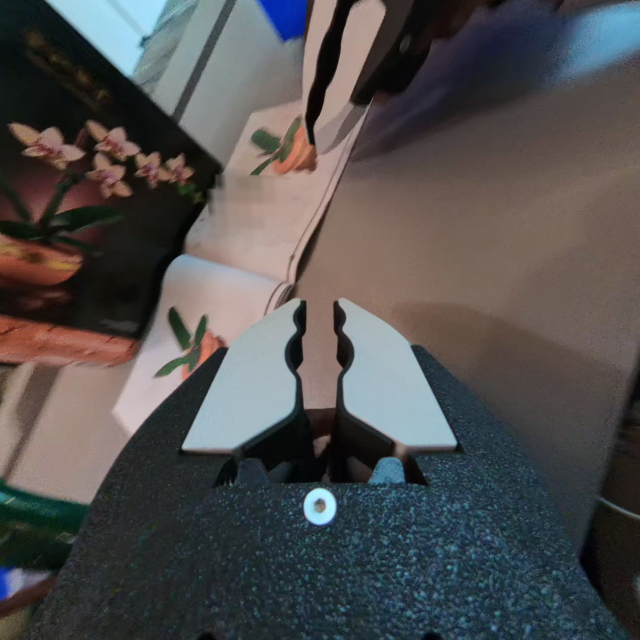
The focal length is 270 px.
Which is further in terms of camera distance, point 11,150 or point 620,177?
point 11,150

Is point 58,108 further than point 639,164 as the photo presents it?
Yes

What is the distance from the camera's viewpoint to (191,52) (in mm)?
504

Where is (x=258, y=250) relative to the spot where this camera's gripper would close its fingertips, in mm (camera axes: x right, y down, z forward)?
(-58, -56, 109)

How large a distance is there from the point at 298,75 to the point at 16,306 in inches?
14.18

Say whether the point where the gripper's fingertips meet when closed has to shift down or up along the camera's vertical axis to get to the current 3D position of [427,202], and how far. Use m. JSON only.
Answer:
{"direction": "up", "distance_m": 0.070}

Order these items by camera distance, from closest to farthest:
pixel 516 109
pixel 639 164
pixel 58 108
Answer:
pixel 639 164
pixel 516 109
pixel 58 108

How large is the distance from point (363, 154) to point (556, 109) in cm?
12.2

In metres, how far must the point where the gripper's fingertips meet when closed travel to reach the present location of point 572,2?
0.251

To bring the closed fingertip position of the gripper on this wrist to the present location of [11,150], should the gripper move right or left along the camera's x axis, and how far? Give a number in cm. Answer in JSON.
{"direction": "left", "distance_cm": 23.3}

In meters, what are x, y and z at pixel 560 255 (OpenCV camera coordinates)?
(0.122, -0.032, 0.136)

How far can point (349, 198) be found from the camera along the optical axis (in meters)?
0.216

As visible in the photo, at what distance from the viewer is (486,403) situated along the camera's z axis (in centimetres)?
13.4

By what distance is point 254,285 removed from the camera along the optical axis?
0.793ft

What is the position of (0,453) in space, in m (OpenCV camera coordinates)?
(-0.514, 0.215, 0.432)

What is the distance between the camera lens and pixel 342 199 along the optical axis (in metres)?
0.219

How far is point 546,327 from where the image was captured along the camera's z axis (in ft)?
0.428

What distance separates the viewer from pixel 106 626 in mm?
38

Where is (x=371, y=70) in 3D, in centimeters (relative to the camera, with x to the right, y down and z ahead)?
(2.8, -13.5, 14.6)

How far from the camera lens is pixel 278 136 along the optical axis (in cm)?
28.9

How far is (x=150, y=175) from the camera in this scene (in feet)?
0.906

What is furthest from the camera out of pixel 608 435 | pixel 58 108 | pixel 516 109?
pixel 58 108

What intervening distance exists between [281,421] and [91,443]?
1.188 ft

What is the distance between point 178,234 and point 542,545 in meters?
0.366

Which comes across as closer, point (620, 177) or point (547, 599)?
point (547, 599)

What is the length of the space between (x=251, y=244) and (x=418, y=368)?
22.1 centimetres

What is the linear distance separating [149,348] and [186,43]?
2.069 feet
